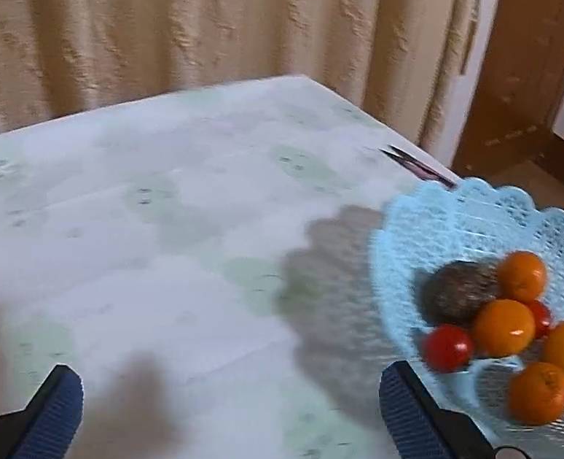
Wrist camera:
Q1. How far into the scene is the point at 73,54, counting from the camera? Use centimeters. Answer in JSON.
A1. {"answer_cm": 50.9}

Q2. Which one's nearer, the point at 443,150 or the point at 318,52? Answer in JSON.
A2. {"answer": "point at 318,52"}

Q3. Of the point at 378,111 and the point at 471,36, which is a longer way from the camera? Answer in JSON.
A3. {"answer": "point at 471,36"}

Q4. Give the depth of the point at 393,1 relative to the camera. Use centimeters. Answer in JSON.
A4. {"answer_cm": 80.3}

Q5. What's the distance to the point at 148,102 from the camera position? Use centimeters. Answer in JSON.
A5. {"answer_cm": 44.1}

